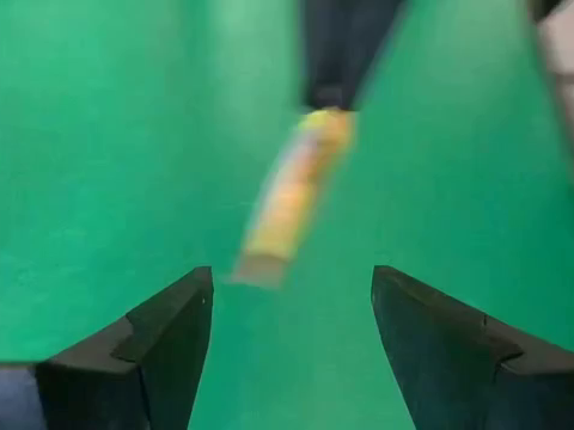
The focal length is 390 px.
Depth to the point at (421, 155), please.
About 33.4 centimetres.
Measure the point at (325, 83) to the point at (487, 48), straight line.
About 39.6 centimetres.
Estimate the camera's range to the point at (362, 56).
About 8.1 centimetres.
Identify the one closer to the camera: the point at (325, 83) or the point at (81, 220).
The point at (325, 83).
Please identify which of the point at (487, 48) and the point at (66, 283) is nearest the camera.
The point at (66, 283).
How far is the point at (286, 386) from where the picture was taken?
About 24.7 centimetres.
